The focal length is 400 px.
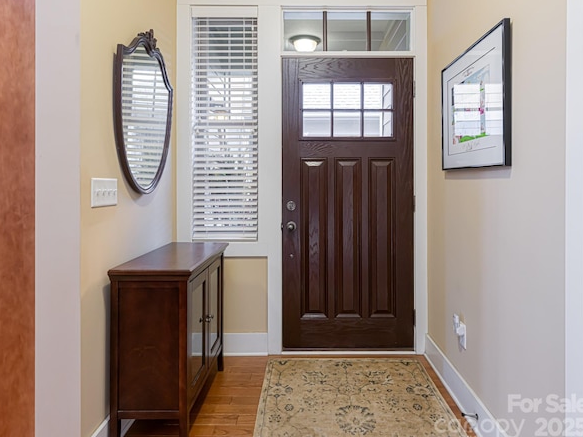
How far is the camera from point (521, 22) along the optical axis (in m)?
1.56

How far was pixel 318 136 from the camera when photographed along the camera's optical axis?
2887 mm

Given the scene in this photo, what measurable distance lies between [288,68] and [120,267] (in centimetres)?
185

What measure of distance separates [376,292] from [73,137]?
85.9 inches

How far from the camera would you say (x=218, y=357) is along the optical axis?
8.78 feet

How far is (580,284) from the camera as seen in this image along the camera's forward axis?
117cm

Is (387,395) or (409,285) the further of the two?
(409,285)

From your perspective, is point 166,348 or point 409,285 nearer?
point 166,348

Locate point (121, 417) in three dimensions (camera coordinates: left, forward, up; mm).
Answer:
(751, 1779, -878)

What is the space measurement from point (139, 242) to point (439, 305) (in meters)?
1.90

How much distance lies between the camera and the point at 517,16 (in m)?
1.59

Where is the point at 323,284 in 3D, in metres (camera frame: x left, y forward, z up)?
(-0.23, 2.93, -0.48)

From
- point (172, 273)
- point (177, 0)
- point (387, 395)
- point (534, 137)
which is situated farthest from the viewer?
point (177, 0)

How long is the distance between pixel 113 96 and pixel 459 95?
5.79 feet

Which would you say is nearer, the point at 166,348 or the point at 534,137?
the point at 534,137

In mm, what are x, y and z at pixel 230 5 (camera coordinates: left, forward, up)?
(443, 2881, 1545)

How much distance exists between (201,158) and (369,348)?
6.08 ft

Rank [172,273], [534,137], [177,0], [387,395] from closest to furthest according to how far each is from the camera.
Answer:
1. [534,137]
2. [172,273]
3. [387,395]
4. [177,0]

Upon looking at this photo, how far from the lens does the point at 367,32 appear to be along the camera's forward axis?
9.53 feet

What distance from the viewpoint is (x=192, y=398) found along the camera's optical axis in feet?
6.17

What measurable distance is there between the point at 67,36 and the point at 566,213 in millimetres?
1878

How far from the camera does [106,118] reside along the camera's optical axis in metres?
1.80

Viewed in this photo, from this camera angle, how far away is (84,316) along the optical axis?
1607 mm
